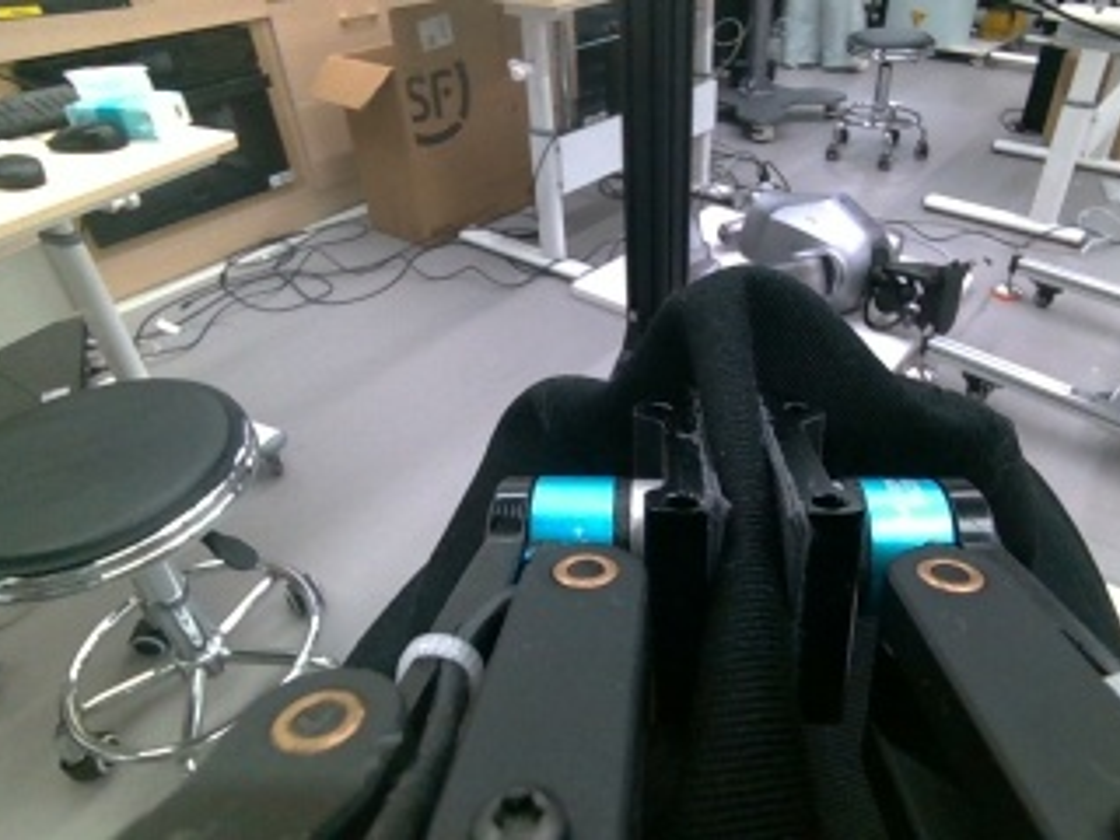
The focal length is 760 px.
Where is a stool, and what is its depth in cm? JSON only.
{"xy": [68, 502], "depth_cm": 74.0}
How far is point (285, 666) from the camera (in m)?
1.078
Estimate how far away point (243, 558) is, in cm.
83.2
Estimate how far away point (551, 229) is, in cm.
207.4
